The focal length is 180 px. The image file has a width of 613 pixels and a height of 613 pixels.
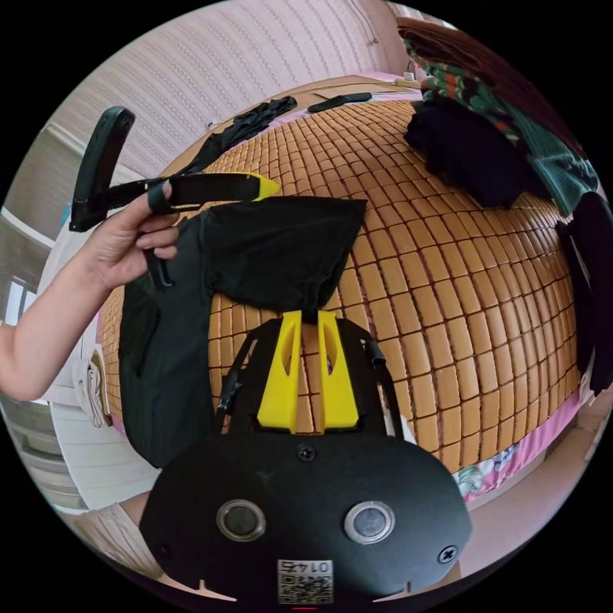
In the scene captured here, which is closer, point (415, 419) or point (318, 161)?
point (415, 419)

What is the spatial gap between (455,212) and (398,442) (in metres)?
0.273

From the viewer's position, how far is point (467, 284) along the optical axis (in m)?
0.149

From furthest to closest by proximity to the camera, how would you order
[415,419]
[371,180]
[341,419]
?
[371,180]
[415,419]
[341,419]

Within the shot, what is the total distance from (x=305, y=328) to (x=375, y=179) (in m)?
0.250

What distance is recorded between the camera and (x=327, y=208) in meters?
0.230

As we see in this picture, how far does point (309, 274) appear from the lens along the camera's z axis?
21.3 cm

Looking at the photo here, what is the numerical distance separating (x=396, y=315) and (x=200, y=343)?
27.7 centimetres

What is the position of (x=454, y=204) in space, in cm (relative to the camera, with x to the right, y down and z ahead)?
(20.2, -15.0, 17.0)

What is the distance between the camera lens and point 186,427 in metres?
0.225

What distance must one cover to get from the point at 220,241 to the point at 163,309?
0.675ft

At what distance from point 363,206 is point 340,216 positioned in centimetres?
3.5

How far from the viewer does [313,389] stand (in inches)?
7.07

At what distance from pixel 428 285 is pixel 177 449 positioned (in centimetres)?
47.3

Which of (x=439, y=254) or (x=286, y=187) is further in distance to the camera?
(x=286, y=187)

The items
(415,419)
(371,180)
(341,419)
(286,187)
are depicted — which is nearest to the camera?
(341,419)

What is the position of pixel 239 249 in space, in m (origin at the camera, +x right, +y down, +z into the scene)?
(-0.110, -0.103, 0.267)

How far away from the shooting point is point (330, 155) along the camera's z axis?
0.270 metres

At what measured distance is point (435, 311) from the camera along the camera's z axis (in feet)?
0.514

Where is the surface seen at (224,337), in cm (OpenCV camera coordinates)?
(-12.1, 3.5, 24.3)

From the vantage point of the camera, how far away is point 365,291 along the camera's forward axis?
0.615 feet

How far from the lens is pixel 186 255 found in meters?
0.334
